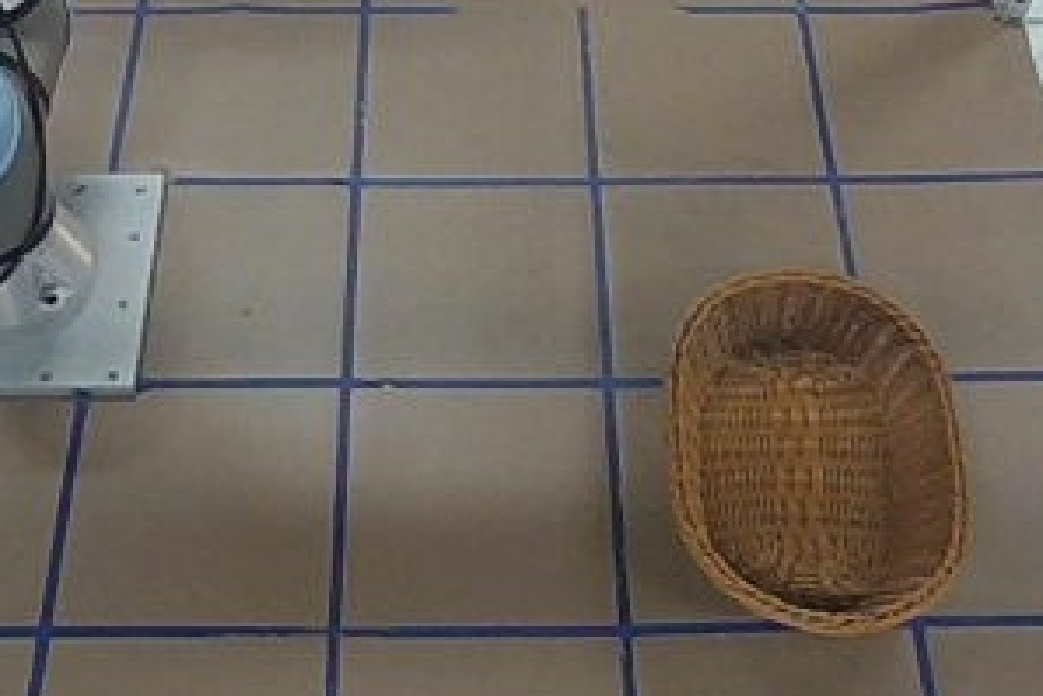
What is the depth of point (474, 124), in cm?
134.5
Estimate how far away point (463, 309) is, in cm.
122.5
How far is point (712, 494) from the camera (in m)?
1.10
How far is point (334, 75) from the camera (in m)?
1.38
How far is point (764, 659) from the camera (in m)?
1.05
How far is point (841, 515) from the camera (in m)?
1.09
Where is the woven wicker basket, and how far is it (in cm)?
(817, 417), 114.1 cm
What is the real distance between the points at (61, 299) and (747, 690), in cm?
70.2
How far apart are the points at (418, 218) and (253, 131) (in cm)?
21.3
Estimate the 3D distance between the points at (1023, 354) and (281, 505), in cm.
69.4
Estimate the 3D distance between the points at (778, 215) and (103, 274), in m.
0.66
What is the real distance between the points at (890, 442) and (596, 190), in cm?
39.0
